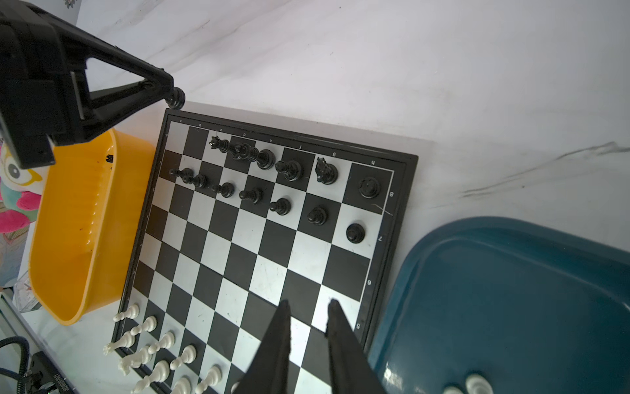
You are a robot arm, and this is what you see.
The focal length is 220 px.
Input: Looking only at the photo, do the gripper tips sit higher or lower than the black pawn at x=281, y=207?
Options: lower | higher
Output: lower
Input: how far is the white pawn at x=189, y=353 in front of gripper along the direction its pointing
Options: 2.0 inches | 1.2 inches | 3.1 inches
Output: 3.1 inches
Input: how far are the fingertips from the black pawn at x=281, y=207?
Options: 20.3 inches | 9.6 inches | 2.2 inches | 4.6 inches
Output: 4.6 inches
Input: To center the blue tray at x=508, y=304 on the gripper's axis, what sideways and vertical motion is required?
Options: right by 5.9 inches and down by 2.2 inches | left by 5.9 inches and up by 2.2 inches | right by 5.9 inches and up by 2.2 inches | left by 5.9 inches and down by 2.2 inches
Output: right by 5.9 inches and down by 2.2 inches
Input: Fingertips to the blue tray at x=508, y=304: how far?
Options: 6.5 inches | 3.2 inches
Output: 6.5 inches
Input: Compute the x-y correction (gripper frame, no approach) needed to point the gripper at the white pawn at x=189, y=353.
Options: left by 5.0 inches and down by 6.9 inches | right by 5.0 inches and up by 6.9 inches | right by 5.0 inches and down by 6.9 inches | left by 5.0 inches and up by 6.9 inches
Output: left by 5.0 inches and down by 6.9 inches
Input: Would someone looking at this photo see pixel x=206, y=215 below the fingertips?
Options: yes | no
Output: no
